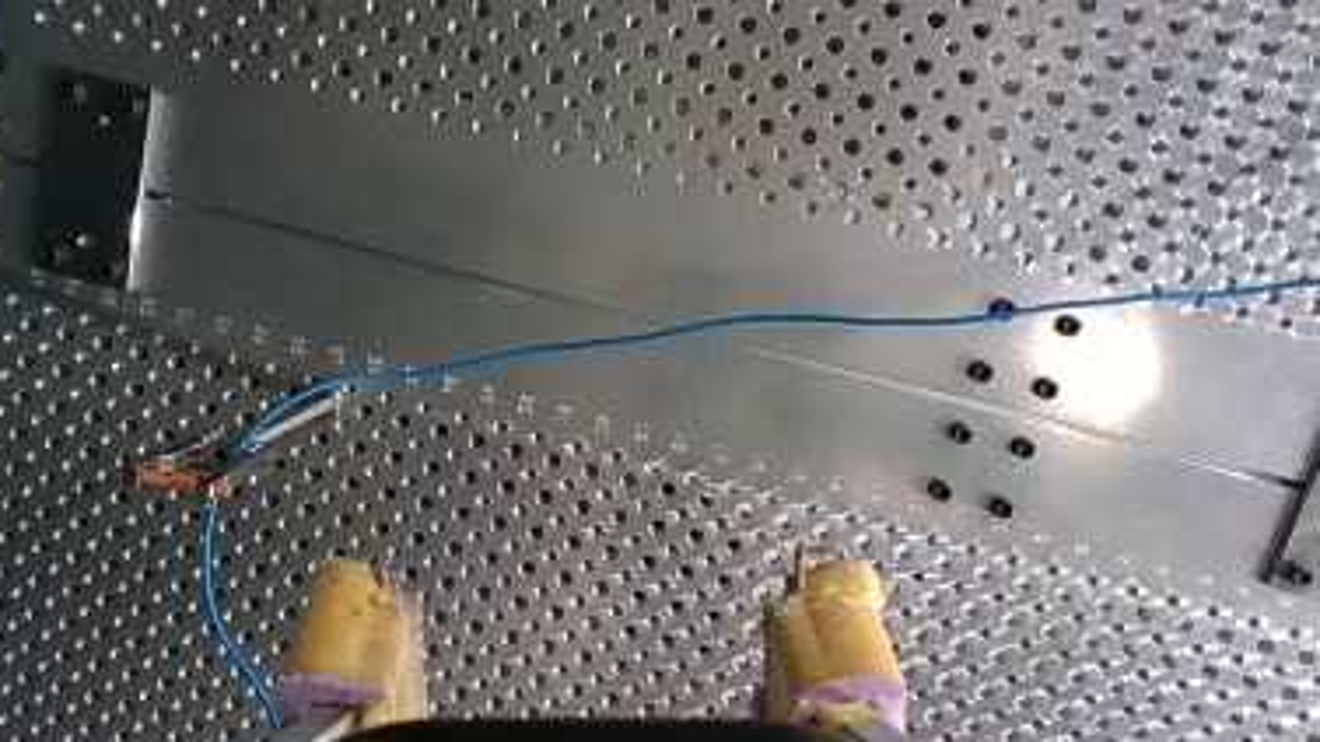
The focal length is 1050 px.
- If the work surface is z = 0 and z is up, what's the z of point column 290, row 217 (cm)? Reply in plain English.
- Measured up from the work surface, point column 290, row 217 is at 0.0 cm.
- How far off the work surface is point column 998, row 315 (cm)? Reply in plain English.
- Measured up from the work surface, point column 998, row 315 is at 2.6 cm.
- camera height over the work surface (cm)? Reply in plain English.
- The lens's height over the work surface is 51.2 cm.
